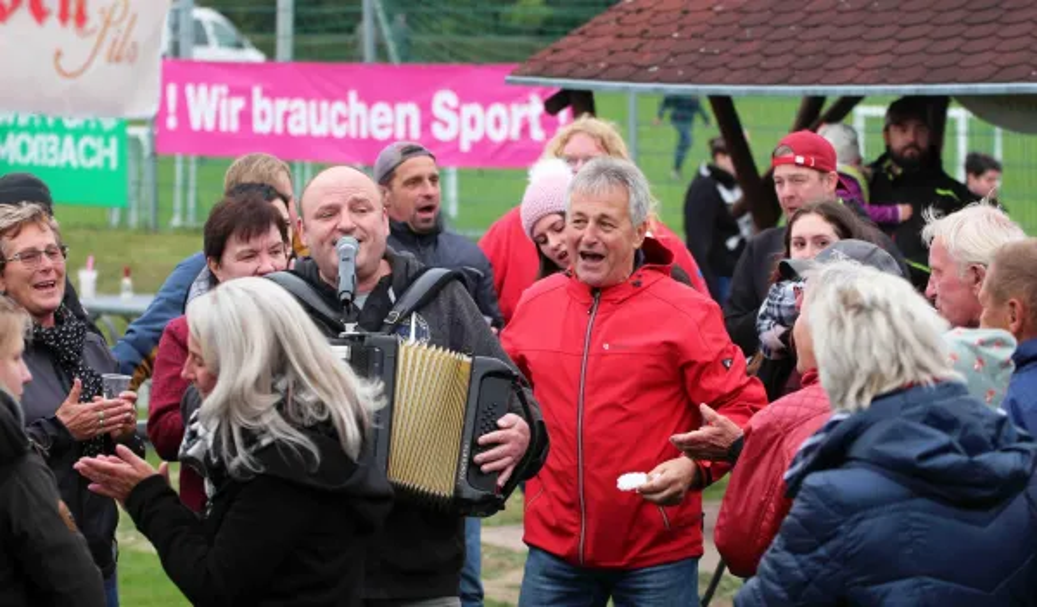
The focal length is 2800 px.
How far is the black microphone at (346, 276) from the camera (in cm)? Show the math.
Edge pixels: (347, 235), (347, 308)
Real size parallel to the image plane ≈ 20.3 cm
Apparent size = 308 − 235 = 73 px
Distance from the camera = focal length × real size ÷ apparent size = 2800 × 20.3 ÷ 73 = 778.6 cm
